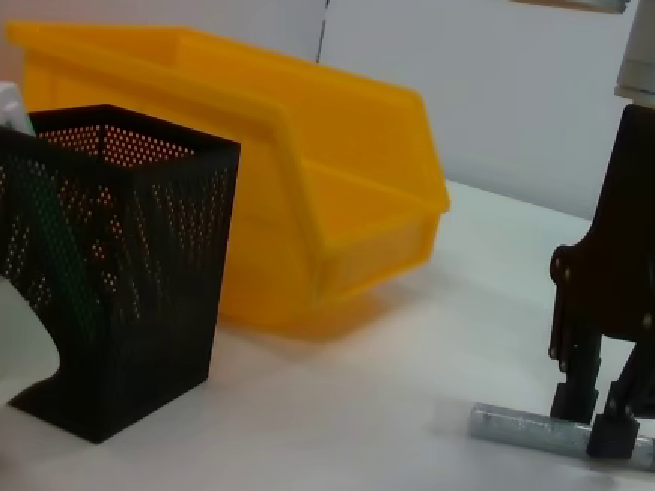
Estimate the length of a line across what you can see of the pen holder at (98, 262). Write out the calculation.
Physical size ~ 13.9 cm
Edge pixels: (66, 431), (112, 108)
Apparent size = sqrt((112 - 66)**2 + (431 - 108)**2) = 326 px
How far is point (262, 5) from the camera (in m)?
0.778
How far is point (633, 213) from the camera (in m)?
0.358
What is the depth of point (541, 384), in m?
0.477
